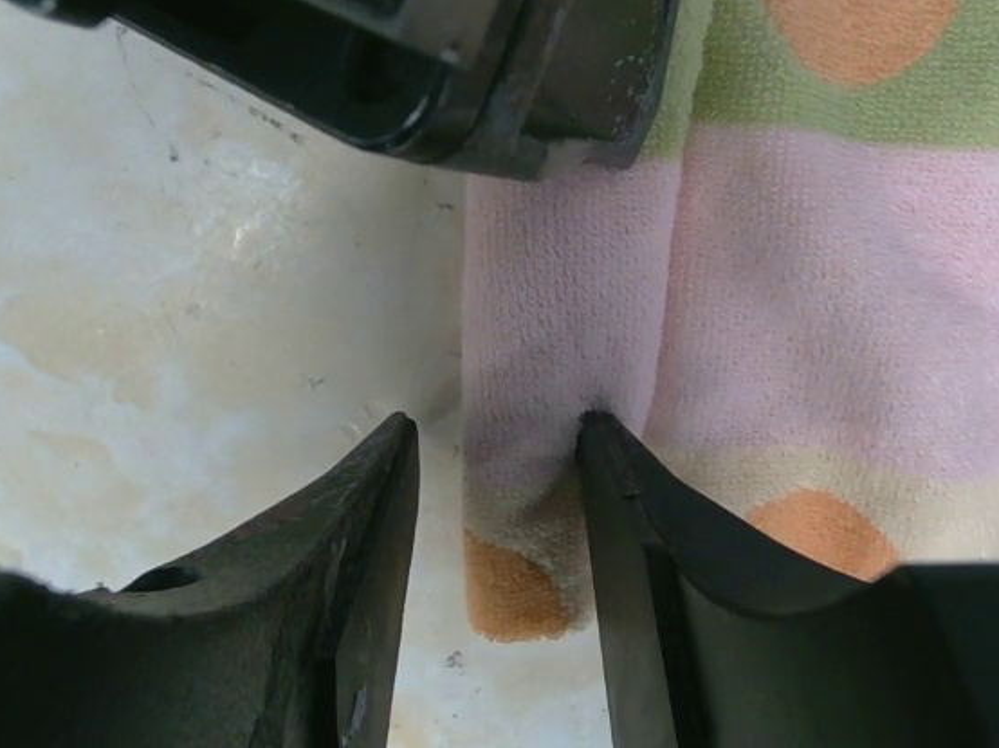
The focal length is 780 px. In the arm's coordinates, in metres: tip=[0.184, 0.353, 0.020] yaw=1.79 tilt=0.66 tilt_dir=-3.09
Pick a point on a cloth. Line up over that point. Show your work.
Cloth: at (915, 296)
Going straight down, the gripper lands at: (504, 428)
Gap right in the picture ~ 0.076 m
Gap up in the picture ~ 0.026 m
Picture right, in the arm's axes = (cos(yaw), sin(yaw)) = (cos(1.79), sin(1.79)) = (-0.217, 0.976)
Picture up, in the arm's axes = (-sin(yaw), cos(yaw)) = (-0.976, -0.217)
Move = gap right * picture right + gap up * picture up = 0.076 * (-0.217, 0.976) + 0.026 * (-0.976, -0.217) = (-0.042, 0.069) m
Goal = tip + move = (0.184, 0.353) + (-0.042, 0.069) = (0.142, 0.422) m
Distance to move = sqrt((-0.042)**2 + 0.069**2) = 0.081 m
Lined up before the move (within 0.02 m)? 0.081 >= 0.02, so no
